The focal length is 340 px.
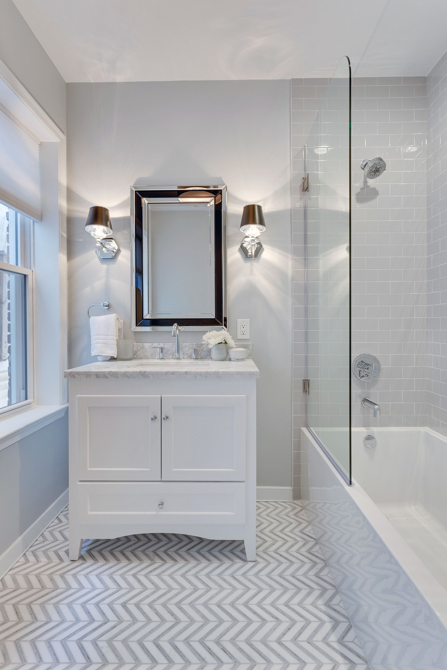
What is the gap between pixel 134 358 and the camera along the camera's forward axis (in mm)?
2080

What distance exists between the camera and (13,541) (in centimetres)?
154

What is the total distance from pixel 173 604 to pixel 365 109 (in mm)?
2601

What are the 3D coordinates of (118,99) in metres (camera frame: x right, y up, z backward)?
(-0.63, 1.42, -2.07)

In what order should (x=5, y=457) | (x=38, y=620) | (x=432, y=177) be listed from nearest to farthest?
(x=38, y=620) < (x=5, y=457) < (x=432, y=177)

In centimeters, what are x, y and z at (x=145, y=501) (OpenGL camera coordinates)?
(-35, -74, -154)

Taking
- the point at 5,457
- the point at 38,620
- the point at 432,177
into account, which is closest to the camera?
the point at 38,620

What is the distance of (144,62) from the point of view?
1.91 metres

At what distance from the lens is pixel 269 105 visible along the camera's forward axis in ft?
6.73

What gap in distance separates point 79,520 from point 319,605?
3.47 ft

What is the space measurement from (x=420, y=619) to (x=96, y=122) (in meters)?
2.62

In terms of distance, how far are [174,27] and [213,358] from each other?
5.45 feet

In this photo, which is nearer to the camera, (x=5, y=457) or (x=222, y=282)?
(x=5, y=457)

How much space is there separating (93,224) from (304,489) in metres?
1.92

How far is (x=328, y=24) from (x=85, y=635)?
2.78 metres

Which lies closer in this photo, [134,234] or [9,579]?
[9,579]

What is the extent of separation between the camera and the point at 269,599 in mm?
1328

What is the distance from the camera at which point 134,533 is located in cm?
154

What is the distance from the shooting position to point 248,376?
4.98ft

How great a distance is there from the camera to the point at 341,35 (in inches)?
69.2

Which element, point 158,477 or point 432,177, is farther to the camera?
point 432,177

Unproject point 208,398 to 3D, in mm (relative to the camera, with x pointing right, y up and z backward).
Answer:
(-65, -282, -1529)

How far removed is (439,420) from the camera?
1.78 m
